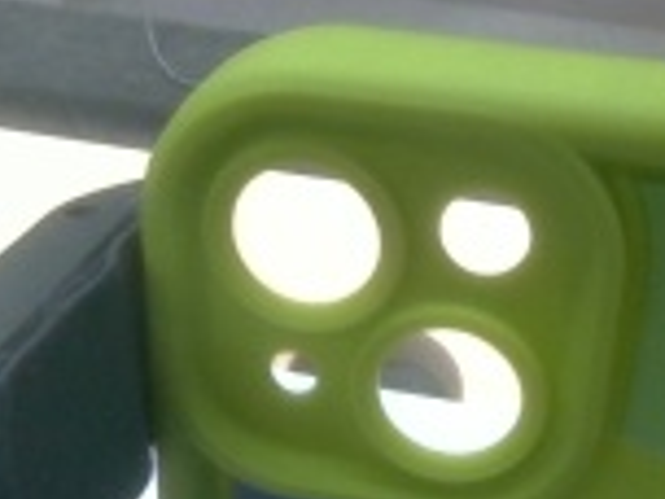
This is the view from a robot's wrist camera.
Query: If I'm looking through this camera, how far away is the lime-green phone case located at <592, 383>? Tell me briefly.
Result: 69 millimeters from the camera.
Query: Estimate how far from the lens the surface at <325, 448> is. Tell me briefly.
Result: 78 millimeters or so.
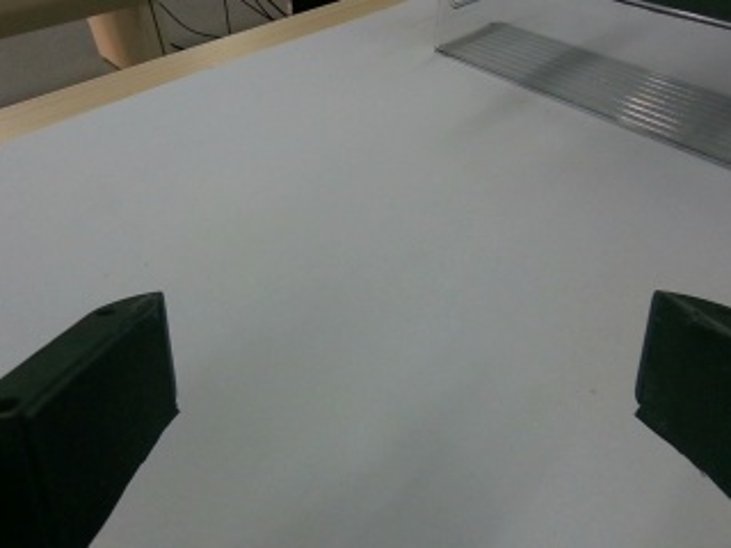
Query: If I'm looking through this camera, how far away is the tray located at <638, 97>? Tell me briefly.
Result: 366 millimeters from the camera.
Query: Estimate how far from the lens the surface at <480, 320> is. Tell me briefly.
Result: 223 millimeters or so.
